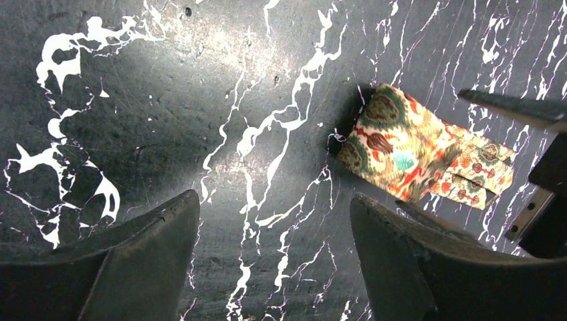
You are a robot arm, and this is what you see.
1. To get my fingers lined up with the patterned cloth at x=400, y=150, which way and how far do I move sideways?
right by 3.3 in
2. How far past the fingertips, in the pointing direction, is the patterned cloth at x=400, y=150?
1.9 in
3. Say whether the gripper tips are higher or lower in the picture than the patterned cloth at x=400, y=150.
lower
